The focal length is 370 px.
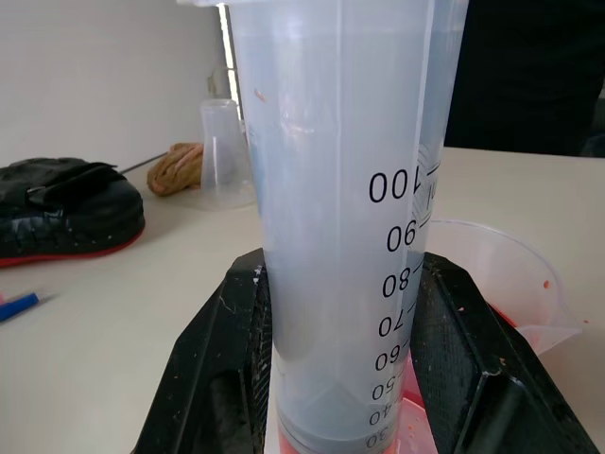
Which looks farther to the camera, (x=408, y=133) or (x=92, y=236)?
(x=92, y=236)

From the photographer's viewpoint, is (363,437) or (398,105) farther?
(363,437)

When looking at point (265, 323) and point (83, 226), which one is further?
point (83, 226)

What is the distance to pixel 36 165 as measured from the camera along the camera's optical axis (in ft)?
1.471

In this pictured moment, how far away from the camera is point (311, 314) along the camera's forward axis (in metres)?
0.078

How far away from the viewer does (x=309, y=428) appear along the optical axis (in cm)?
9.4

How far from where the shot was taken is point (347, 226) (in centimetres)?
6.6

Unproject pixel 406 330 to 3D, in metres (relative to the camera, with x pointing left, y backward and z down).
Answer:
(-0.024, -0.084, 0.023)

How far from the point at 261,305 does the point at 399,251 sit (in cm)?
3.0

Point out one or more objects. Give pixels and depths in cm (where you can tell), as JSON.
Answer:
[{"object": "barrel", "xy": [340, 217], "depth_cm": 6.6}, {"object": "frosted beaker", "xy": [224, 156]}]

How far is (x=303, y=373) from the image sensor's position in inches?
3.42

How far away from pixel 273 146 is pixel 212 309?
32mm

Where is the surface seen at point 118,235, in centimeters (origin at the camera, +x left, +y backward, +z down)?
(19.9, -40.9, 0.7)

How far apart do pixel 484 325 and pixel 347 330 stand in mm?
26

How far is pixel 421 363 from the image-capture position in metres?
0.082

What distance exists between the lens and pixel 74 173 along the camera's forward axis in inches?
16.27

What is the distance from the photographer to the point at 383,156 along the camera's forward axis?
62mm

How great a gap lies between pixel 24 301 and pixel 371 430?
0.360 meters
